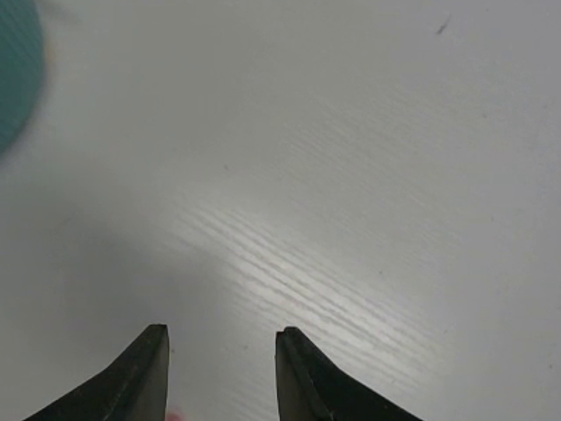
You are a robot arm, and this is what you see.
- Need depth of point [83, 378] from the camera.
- roughly 11.5 in
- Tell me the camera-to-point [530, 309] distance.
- roughly 13.1 in
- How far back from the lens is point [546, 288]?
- roughly 13.2 in
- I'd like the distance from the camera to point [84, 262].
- roughly 11.8 in
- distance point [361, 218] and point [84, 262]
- roughly 6.3 in
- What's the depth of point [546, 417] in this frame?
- roughly 12.9 in
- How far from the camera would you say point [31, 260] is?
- roughly 11.6 in
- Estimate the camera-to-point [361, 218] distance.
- roughly 12.8 in
